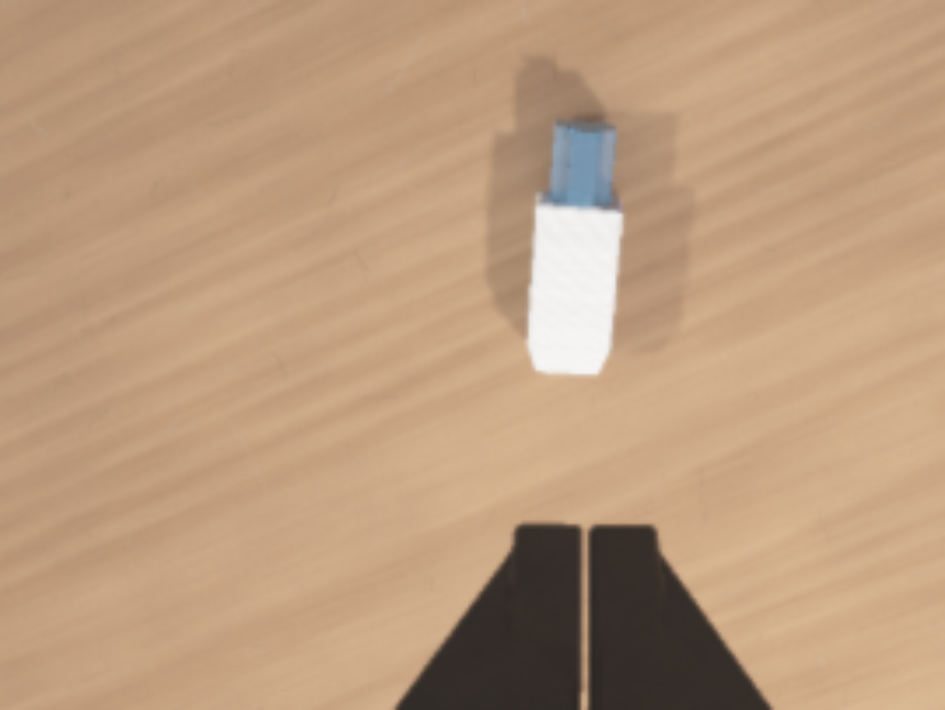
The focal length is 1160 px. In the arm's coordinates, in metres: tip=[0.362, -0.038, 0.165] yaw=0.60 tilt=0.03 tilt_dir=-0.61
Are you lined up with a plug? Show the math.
Plug: pixel (575, 253)
Where the gripper would land: (581, 218)
Gap right in the picture ≈ -0.001 m
Gap up in the picture ≈ -0.007 m
Picture right, in the arm's axes = (cos(yaw), sin(yaw)) = (cos(0.60), sin(0.60)) = (0.825, 0.565)
Picture up, in the arm's axes = (-sin(yaw), cos(yaw)) = (-0.565, 0.825)
Move = gap right * picture right + gap up * picture up = -0.001 * (0.825, 0.565) + (-0.007) * (-0.565, 0.825) = (0.003, -0.006) m
Target = tip + move = (0.362, -0.038) + (0.003, -0.006) = (0.365, -0.044) m
Distance to move = sqrt(0.003^2 + (-0.006)^2) = 0.007 m
Lined up (within 0.02 m)? 0.007 < 0.02, so yes
